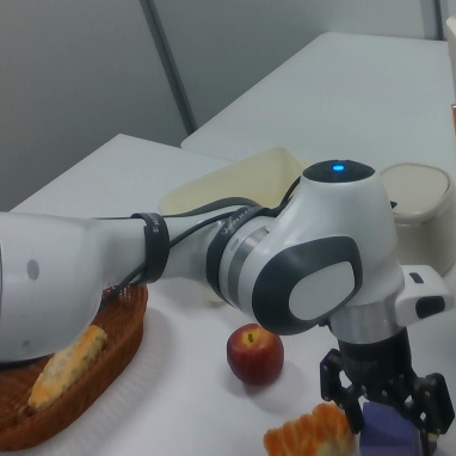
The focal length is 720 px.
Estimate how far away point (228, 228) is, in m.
0.693
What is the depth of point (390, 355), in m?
0.739
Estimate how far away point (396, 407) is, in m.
0.775
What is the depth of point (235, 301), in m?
0.665
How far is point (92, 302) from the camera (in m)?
0.535
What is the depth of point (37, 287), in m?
0.497
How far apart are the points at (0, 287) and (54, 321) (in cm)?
4.5
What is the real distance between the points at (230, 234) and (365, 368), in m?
0.204
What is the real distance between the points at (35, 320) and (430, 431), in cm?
46.2
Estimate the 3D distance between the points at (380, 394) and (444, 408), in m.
0.070
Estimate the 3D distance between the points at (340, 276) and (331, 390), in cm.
23.9
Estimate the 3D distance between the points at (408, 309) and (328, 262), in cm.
13.2
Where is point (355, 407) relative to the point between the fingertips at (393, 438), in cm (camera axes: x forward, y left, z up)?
1.2, 4.3, 3.2
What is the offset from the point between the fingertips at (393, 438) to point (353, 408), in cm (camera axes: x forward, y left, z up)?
1.0, 4.4, 3.1
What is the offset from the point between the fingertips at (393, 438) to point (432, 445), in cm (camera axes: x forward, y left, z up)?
-4.1, -3.8, 0.8
